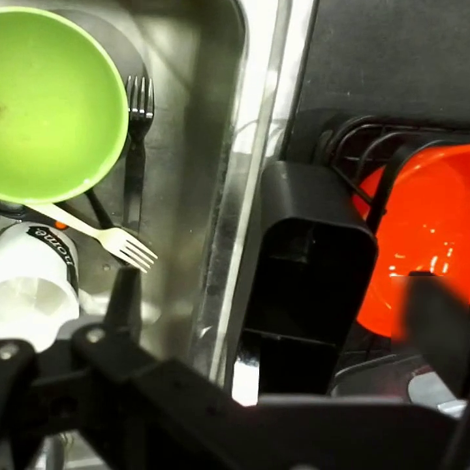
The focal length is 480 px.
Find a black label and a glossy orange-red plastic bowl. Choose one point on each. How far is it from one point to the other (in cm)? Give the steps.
Black label: pixel (40, 232), depth ≈ 46.2 cm
Glossy orange-red plastic bowl: pixel (461, 220), depth ≈ 34.8 cm
Difference across the image ≈ 34.0 cm
Depth difference = 46.2 − 34.8 = 11.4 cm
Distance = √(difference across the image² + depth difference²) = √(34.0² + 11.4²) = 35.9 cm
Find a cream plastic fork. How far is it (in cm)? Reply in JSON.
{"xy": [119, 242], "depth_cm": 50.3}
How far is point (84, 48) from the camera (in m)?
0.343
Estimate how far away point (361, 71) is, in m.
0.340
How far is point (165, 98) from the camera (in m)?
0.439
